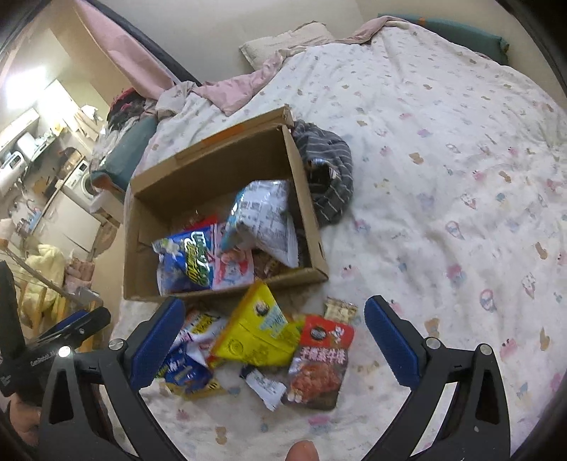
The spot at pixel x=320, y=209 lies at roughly 293mm from the camera.
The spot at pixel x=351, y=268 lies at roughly 254mm from the camera.
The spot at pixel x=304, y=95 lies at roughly 539mm from the camera.
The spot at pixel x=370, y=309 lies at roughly 101mm from the camera.
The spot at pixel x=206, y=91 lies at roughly 777mm from the camera.
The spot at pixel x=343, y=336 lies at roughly 204mm from the camera.
